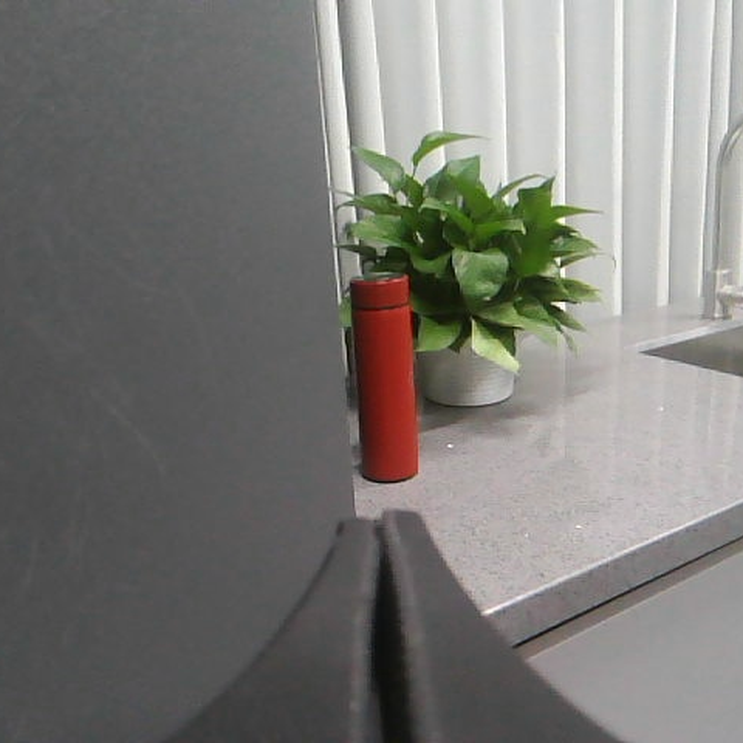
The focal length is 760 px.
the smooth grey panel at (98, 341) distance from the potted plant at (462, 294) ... 66.3 cm
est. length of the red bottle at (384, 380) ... 22.7 cm
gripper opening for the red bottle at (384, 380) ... 6.1 cm
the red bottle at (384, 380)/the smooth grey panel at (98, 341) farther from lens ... the red bottle
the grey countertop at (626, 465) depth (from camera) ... 82.8 cm
